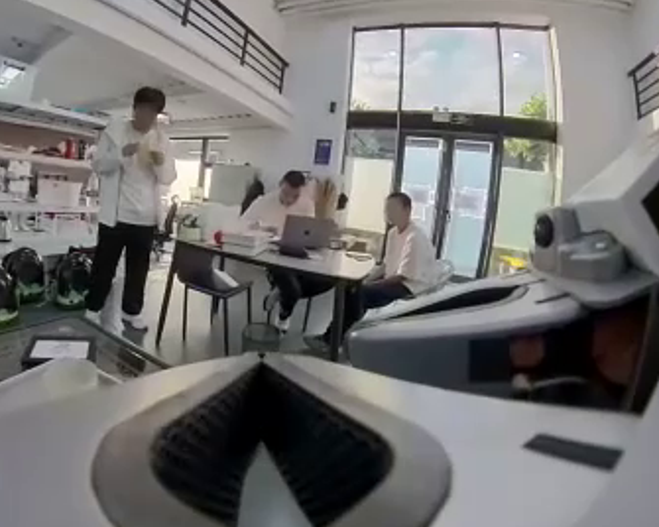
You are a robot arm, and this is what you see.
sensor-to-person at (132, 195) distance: 1.58 metres
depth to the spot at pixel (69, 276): 1.62 metres
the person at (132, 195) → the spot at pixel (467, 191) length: 4.54 metres
